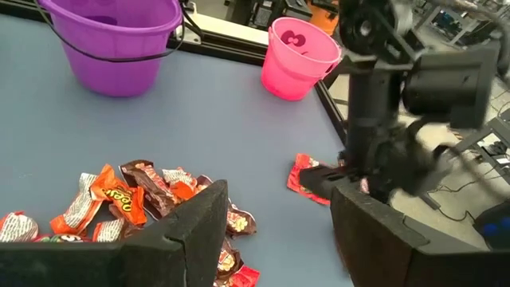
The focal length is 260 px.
- in this photo, which way does the red wrapper at x=307, y=160 have to slide to end up at the orange wrapper at x=110, y=190: right or left?
- left
- The orange wrapper at x=110, y=190 is the goal; which way does the red wrapper at x=307, y=160 move relative to the camera: farther or closer?
- closer
- If the gripper has to reach the orange wrapper at x=110, y=190, which way should it move vertically in the image, up or down?
- down
